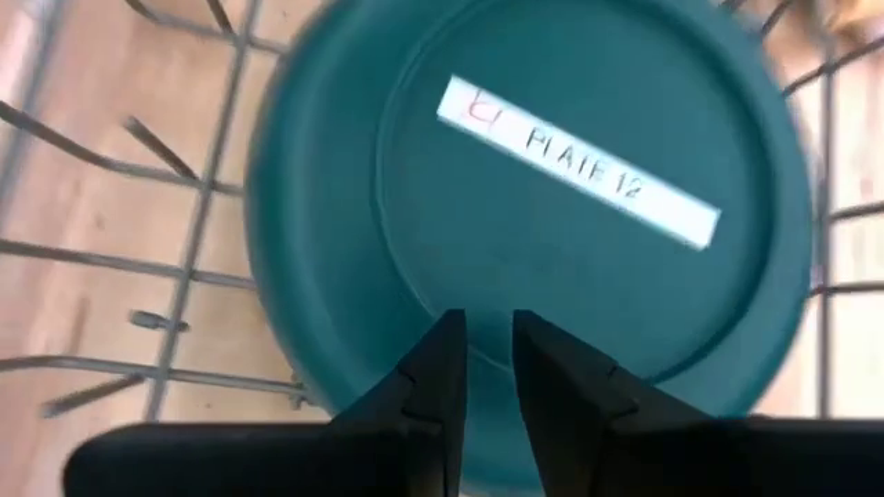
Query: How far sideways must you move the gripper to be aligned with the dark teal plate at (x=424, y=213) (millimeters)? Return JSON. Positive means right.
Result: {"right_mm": -16}
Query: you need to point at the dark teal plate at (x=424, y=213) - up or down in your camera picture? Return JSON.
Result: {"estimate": "up"}
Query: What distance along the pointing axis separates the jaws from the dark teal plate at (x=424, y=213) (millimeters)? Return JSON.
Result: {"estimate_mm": 30}
